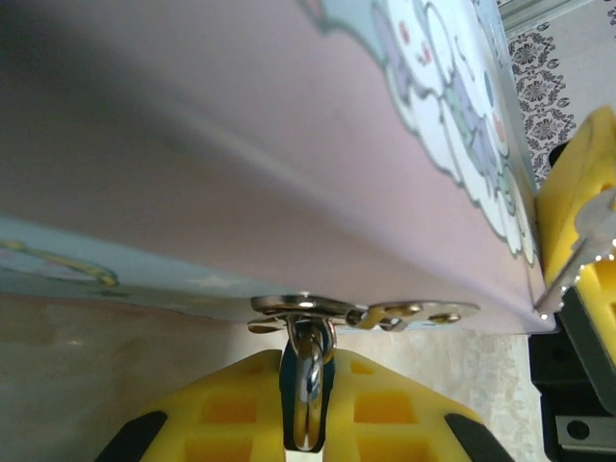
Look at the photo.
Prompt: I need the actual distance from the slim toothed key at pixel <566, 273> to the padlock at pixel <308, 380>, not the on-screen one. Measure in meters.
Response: 0.059

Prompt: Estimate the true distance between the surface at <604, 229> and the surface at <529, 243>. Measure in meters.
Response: 0.014

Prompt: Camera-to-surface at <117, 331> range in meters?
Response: 0.082

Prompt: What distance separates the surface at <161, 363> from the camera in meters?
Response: 0.088

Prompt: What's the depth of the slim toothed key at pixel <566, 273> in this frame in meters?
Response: 0.079

